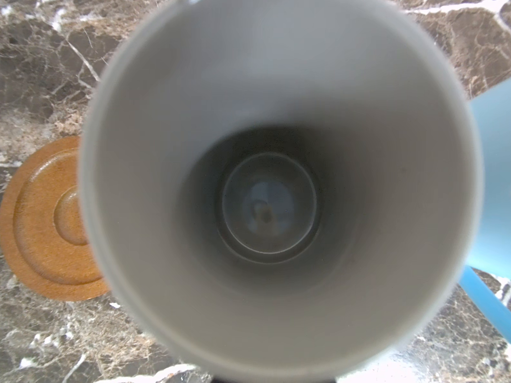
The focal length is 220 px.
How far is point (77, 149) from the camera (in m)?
0.16
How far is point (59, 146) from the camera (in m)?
0.16
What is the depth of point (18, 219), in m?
0.15
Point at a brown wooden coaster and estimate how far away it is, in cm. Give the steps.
Pixel: (41, 224)
Edge pixels: (32, 154), (60, 300)
Span in the image = √((60 − 32)² + (300 − 154)²) = 149 px
Real span ≈ 10.0 cm
Distance = focal length × real span / span in the image = 220 × 10.0 / 149 = 14.8 cm
